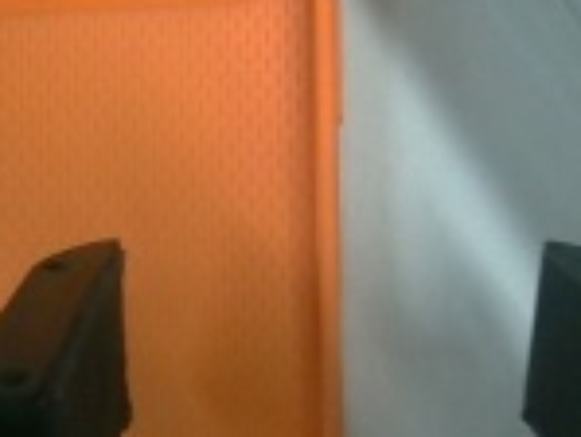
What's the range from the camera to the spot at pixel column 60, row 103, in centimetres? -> Relative to the camera, the spot at pixel column 60, row 103 sits at a depth of 12.5cm.
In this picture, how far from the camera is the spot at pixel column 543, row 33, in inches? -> The spot at pixel column 543, row 33 appears at a camera distance of 5.0in.
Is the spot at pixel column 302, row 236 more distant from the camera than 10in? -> no
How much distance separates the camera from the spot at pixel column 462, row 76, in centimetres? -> The spot at pixel column 462, row 76 has a depth from the camera of 12.7cm.
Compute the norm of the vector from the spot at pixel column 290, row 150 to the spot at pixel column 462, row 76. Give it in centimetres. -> In the real scene, the spot at pixel column 290, row 150 and the spot at pixel column 462, row 76 are separated by 2.8cm, point to point.
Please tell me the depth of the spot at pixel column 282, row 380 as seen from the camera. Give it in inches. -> The spot at pixel column 282, row 380 has a depth from the camera of 4.7in.
